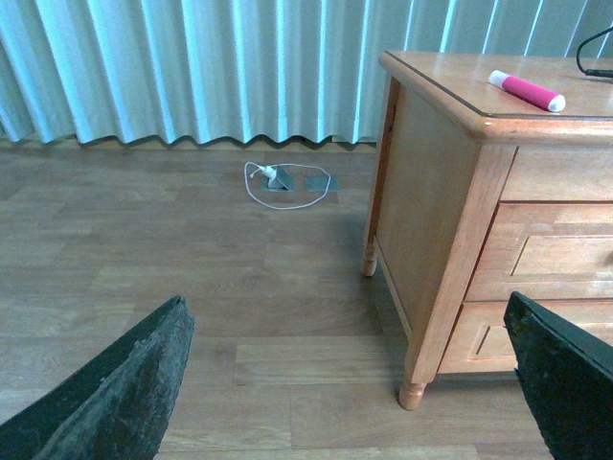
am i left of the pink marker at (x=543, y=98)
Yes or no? Yes
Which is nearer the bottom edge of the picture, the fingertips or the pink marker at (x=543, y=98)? The fingertips are nearer the bottom of the picture than the pink marker at (x=543, y=98).
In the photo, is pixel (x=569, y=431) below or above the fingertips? Pixel (x=569, y=431) appears below the fingertips in the photo.
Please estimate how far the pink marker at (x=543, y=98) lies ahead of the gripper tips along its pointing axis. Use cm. I'd say 31.3 cm.
